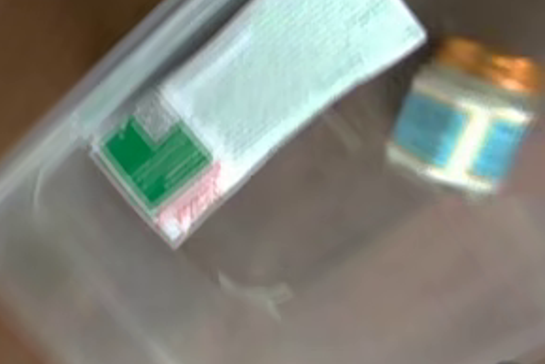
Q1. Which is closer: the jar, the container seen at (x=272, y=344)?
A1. the jar

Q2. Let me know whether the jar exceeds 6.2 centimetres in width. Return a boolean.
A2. false

